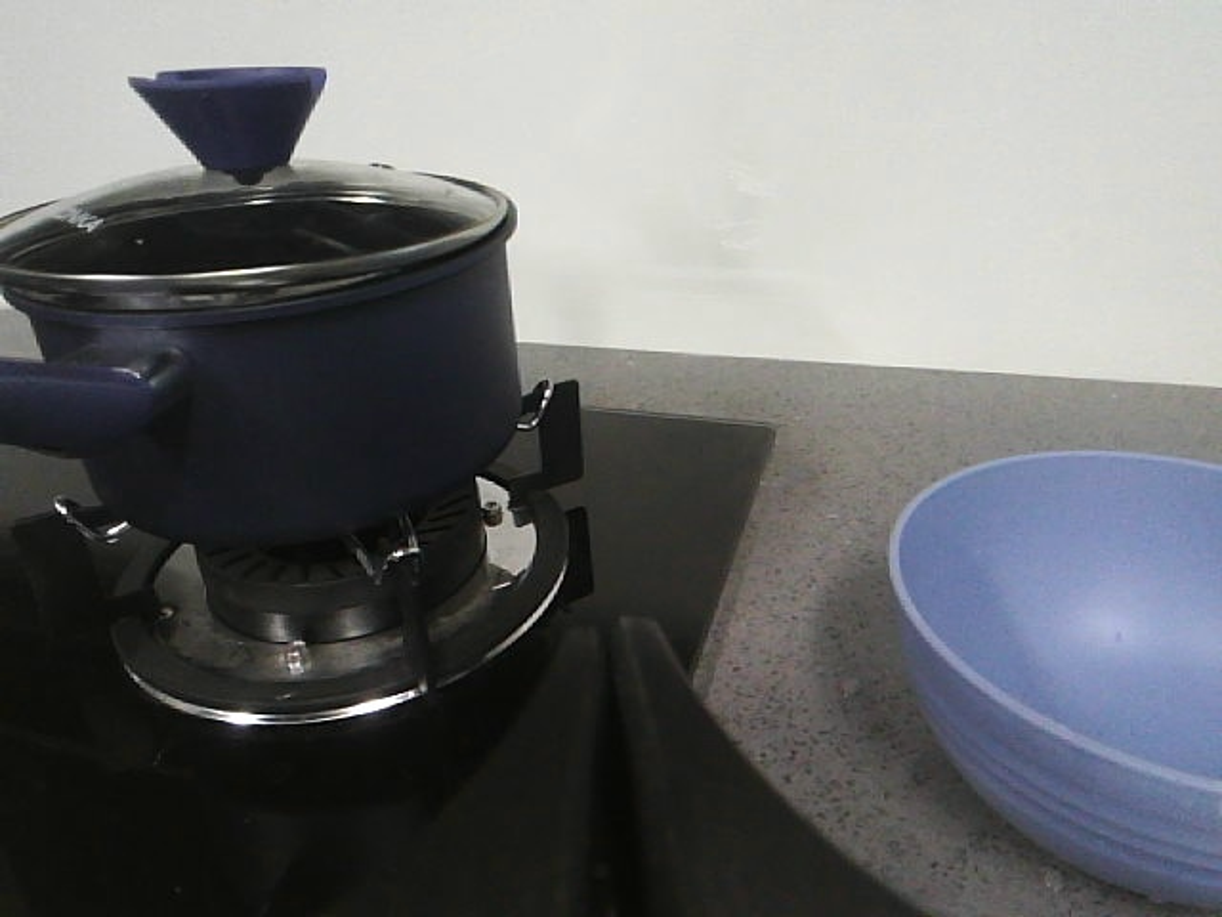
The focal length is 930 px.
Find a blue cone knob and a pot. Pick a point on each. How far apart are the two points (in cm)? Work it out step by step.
Blue cone knob: at (235, 115), depth ≈ 29.6 cm
Pot: at (289, 402), depth ≈ 27.8 cm
Difference in the image plane ≈ 9.3 cm
Depth difference = 29.6 − 27.8 = 1.8 cm
Total distance = √(difference in the image plane² + depth difference²) = √(9.3² + 1.8²) = 9.5 cm
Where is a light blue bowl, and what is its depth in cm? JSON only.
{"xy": [1089, 652], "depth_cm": 31.7}
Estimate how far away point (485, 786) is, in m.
0.078
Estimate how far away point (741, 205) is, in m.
0.565
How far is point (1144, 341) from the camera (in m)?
0.549
